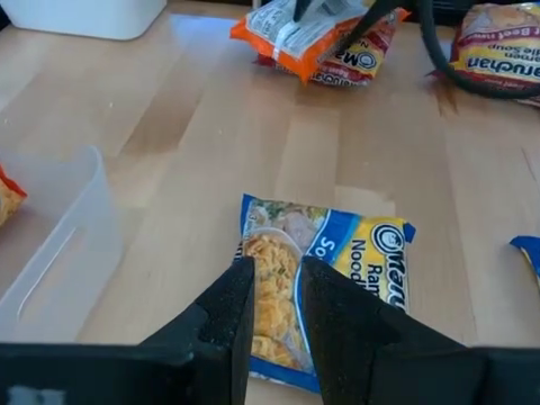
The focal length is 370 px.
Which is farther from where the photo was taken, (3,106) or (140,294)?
(3,106)

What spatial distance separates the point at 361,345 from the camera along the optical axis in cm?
6.4

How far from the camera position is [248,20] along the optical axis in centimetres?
37.5

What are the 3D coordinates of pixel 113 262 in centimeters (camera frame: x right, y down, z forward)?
(-11.1, 4.2, 24.8)

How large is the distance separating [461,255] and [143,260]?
0.23 m

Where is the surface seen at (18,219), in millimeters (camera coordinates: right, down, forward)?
(-194, 13, 264)

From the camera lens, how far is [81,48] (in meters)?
0.42

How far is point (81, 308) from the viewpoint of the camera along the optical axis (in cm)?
22.6

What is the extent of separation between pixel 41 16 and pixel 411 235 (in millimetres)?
476

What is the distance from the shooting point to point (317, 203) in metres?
0.29

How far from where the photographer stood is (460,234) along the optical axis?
0.929 feet

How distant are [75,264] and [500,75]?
0.41 m

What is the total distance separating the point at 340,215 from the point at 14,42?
45.0 cm

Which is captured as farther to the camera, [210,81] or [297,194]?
[210,81]

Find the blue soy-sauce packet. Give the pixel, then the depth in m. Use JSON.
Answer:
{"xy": [275, 295], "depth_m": 0.209}

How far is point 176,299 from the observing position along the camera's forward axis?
9.26 inches

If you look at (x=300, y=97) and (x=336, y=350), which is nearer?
(x=336, y=350)

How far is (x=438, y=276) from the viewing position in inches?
10.23
